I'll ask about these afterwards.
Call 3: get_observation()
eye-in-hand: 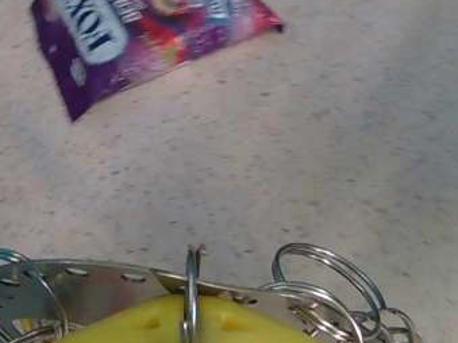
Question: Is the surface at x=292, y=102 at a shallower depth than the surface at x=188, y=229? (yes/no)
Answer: No.

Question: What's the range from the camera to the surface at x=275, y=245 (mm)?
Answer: Approx. 292 millimetres.

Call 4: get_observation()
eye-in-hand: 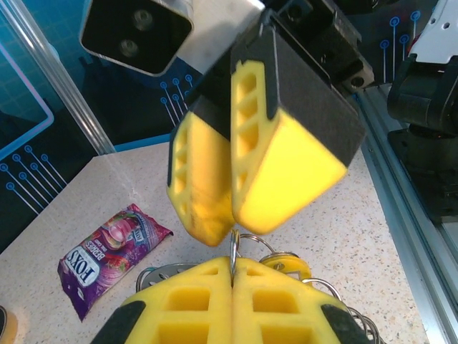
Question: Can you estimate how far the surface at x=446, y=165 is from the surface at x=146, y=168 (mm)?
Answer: Approx. 568 millimetres.

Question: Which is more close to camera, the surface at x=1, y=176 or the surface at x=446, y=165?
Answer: The surface at x=446, y=165.

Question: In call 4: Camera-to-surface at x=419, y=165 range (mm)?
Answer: Approx. 369 millimetres.

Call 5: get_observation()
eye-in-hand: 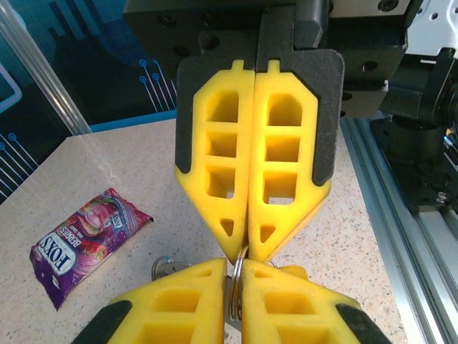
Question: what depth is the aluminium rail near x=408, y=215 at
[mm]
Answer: Approx. 330 millimetres.

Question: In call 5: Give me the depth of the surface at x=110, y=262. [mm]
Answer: Approx. 389 millimetres.

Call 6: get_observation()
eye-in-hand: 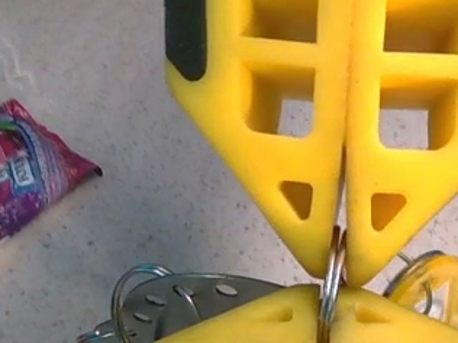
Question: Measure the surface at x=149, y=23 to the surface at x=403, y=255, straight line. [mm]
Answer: Approx. 370 millimetres.

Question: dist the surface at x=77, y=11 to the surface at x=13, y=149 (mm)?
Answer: Approx. 245 millimetres.

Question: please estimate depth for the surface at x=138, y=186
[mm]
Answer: Approx. 421 millimetres.

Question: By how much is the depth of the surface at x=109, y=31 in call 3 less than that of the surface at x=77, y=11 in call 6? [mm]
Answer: 269 millimetres.

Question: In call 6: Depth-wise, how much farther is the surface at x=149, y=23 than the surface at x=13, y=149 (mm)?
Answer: Approx. 135 millimetres.

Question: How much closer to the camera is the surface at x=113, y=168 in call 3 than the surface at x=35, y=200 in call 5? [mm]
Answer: 242 millimetres.

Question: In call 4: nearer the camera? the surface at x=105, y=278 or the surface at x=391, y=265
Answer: The surface at x=391, y=265.

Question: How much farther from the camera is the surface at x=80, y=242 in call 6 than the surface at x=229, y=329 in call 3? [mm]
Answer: 318 millimetres.

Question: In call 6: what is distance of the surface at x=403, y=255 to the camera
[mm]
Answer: Approx. 307 millimetres.

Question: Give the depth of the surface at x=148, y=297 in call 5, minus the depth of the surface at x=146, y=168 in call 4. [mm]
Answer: -597 millimetres.

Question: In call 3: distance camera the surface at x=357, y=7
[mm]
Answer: Approx. 395 millimetres.

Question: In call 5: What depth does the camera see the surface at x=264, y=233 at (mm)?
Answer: Approx. 90 millimetres.

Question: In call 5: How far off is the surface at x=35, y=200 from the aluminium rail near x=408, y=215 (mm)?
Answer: Approx. 657 millimetres.

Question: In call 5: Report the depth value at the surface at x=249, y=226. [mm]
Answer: Approx. 88 millimetres.

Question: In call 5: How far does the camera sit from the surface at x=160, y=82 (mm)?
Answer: Approx. 715 millimetres.

